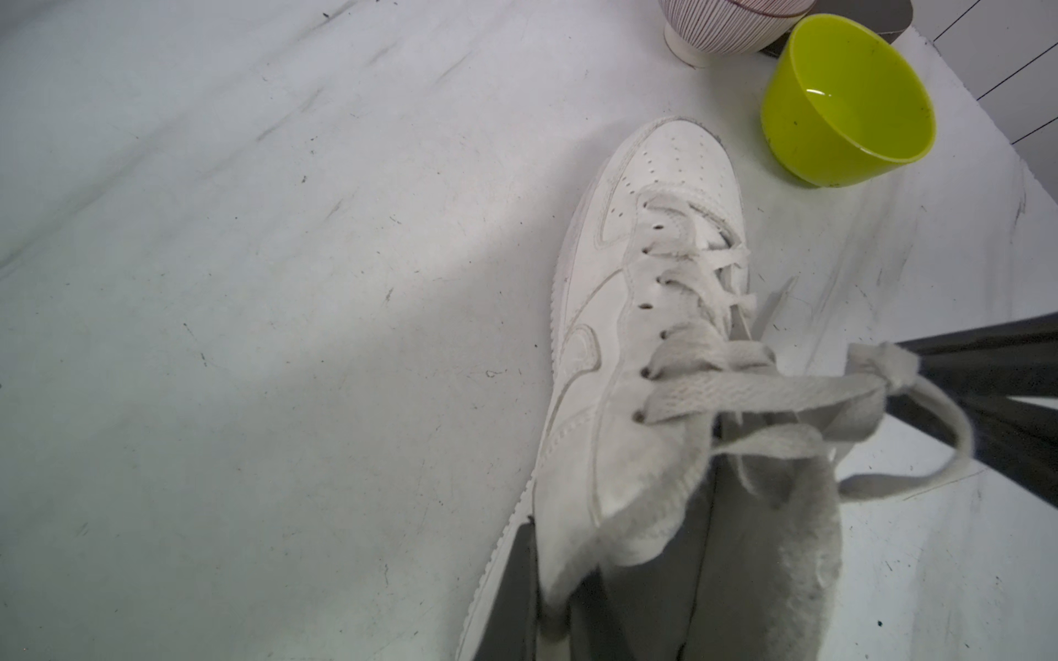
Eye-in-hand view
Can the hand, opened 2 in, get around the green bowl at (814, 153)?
no
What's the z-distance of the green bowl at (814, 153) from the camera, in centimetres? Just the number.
23.7
